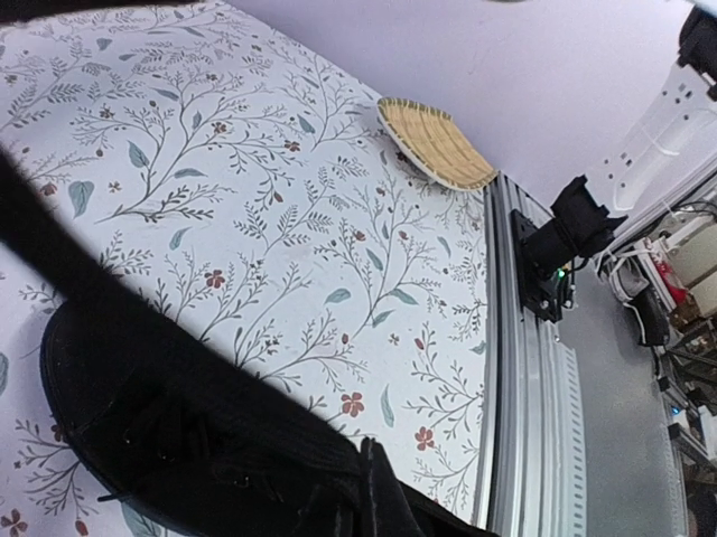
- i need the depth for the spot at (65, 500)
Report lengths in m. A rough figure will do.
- 0.12 meters
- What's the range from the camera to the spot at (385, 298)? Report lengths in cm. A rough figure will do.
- 31 centimeters
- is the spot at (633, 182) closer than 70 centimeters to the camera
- Yes
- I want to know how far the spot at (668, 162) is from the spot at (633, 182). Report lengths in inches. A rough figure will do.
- 2 inches
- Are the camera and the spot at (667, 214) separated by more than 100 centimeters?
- No
